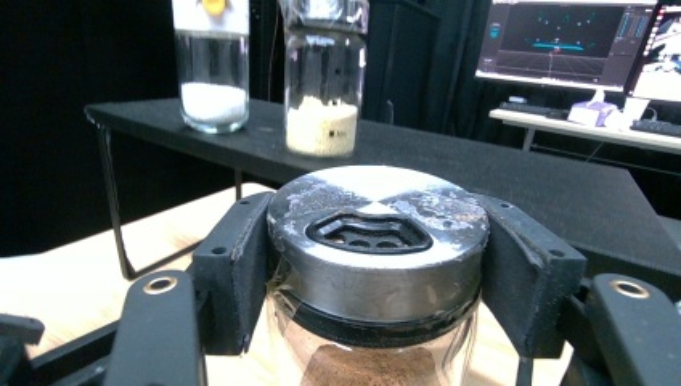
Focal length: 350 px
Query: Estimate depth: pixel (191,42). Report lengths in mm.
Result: Approx. 274 mm.
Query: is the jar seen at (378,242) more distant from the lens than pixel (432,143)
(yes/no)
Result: No.
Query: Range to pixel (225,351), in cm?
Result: Approx. 7.1 cm.
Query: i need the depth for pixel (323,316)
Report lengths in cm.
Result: Approx. 7.2 cm.
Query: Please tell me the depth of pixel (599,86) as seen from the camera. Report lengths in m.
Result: Approx. 1.472 m.
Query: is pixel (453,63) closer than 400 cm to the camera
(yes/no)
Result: Yes.
